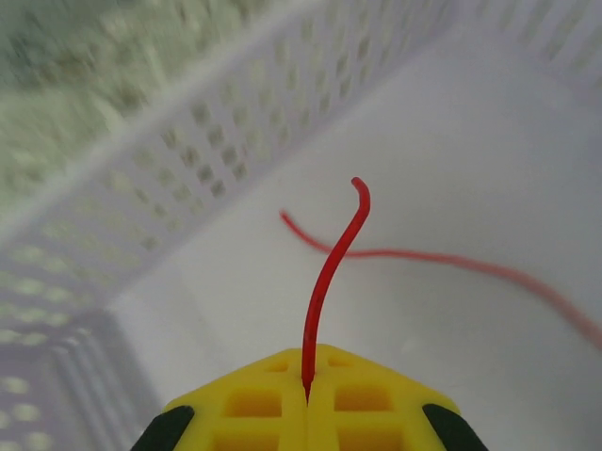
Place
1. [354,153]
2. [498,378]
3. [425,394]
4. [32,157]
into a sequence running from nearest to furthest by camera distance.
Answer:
[425,394] < [498,378] < [354,153] < [32,157]

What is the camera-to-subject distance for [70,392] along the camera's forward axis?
0.19 metres

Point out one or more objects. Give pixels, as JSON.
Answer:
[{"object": "thin red cable", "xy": [330, 263]}]

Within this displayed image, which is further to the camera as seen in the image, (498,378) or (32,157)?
(32,157)

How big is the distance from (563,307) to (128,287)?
22.2 centimetres

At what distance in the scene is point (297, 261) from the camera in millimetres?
196

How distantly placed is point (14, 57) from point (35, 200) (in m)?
0.28

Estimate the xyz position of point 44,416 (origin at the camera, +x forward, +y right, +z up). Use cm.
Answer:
(19.0, -13.3, -10.0)

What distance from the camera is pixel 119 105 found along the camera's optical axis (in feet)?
0.83

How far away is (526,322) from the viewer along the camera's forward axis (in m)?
0.17

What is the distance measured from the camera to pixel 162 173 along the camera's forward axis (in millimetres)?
161

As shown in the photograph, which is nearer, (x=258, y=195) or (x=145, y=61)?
(x=258, y=195)

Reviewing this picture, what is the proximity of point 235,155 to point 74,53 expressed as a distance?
19.4cm

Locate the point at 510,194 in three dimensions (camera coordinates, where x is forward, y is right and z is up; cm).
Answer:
(18.7, 10.7, 1.6)

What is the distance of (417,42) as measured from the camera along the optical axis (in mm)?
212

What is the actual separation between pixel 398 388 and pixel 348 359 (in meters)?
0.02

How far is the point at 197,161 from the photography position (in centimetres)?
17.1

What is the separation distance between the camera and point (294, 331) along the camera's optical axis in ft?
0.60
